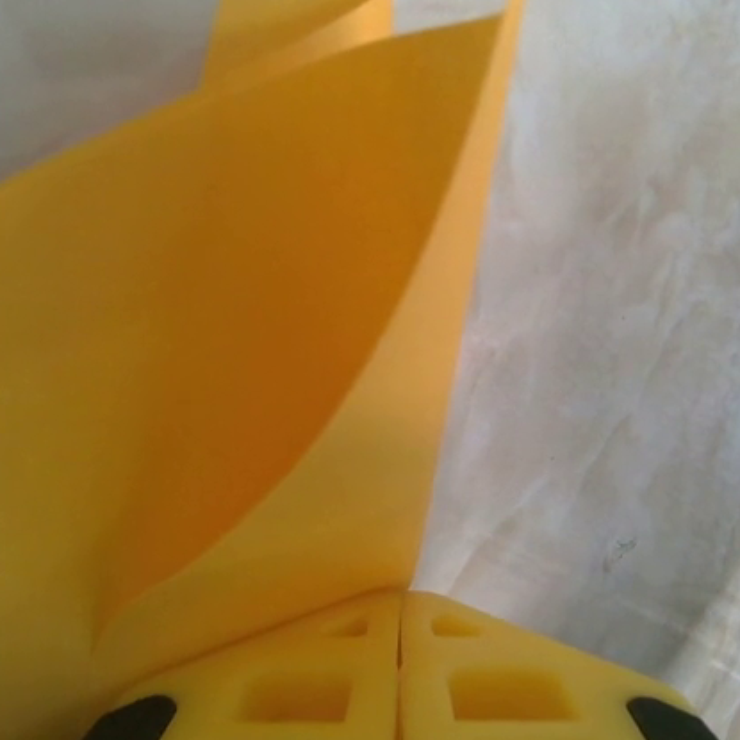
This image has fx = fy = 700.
### Q: in the gripper frame, how should the end effector translate to align with the paper near (191, 380)?
20 millimetres left; 41 millimetres up.

### distance from camera to the paper near (191, 380)?
68 millimetres.

